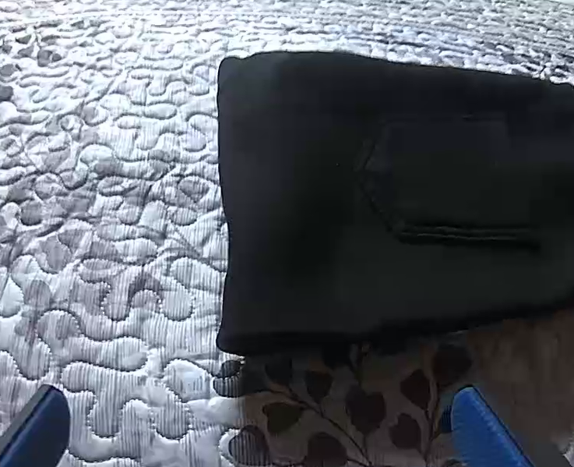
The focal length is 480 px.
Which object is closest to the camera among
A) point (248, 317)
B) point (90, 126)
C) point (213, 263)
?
point (248, 317)

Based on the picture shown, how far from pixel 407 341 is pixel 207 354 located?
0.114m

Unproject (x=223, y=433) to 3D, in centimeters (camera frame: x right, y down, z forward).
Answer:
(-3.1, 10.0, 22.5)

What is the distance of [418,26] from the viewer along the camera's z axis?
48.4 cm

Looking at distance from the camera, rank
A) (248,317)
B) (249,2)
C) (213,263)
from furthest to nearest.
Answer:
(249,2) > (213,263) > (248,317)

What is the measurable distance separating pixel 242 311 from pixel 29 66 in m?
0.322

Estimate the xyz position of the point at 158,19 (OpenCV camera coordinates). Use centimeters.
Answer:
(-12.7, -21.7, 43.9)

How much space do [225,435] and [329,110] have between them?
0.203 metres

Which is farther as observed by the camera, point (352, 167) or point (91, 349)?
point (352, 167)

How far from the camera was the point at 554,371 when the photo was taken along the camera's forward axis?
263mm

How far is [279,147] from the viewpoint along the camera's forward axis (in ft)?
0.908

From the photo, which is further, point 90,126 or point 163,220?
point 90,126

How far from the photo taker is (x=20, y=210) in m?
0.282

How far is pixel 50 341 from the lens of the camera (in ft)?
0.765

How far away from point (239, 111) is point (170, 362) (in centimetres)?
15.7

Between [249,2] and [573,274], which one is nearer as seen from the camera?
[573,274]

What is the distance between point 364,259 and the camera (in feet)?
0.820

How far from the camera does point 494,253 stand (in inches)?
10.17

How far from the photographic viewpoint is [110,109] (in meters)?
0.347

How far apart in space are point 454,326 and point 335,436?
0.084 meters

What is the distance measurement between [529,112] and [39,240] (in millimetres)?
338

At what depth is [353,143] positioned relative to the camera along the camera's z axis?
290mm

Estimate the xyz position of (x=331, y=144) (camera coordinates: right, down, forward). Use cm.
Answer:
(2.7, -5.4, 28.7)
